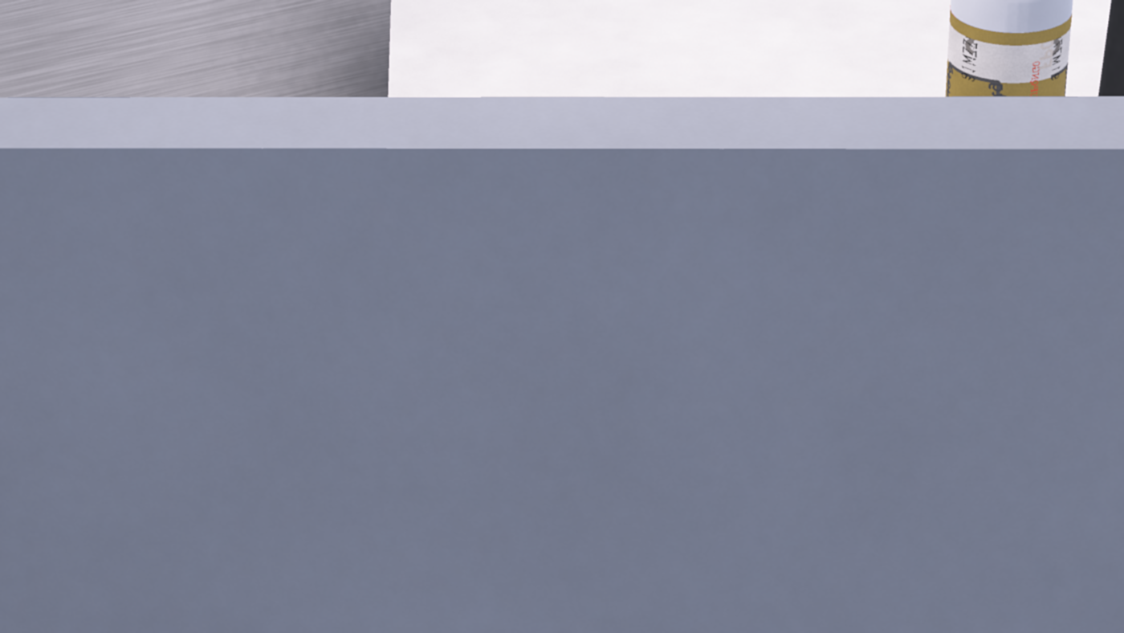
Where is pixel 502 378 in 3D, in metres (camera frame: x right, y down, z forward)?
(-0.011, 0.011, 0.407)

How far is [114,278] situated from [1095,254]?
0.551 feet

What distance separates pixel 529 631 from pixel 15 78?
1.340ft

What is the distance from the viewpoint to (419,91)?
3.596ft

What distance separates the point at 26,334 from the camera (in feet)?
1.342

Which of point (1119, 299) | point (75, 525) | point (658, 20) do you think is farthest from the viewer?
point (658, 20)

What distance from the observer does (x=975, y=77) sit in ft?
3.115

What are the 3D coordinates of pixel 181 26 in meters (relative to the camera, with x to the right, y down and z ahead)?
(-0.131, -0.099, 0.792)

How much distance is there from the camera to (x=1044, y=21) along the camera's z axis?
0.933m

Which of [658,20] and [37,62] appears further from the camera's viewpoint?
[658,20]

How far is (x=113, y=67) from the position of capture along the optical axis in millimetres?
791

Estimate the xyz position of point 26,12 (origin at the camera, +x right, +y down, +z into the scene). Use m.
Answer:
(-0.176, -0.100, 0.760)

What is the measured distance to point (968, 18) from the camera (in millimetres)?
941

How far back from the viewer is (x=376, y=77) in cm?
84.8

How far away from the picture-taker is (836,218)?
1.267 feet

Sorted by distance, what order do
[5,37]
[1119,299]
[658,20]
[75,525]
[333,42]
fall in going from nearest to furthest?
[1119,299] → [75,525] → [5,37] → [333,42] → [658,20]

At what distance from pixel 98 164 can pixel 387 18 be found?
448 mm

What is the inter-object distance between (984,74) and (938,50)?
0.173m

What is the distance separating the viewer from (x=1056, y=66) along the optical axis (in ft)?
3.109

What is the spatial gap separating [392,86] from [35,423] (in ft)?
2.281

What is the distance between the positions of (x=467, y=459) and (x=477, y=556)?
2.2 cm

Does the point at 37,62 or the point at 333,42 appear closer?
the point at 37,62
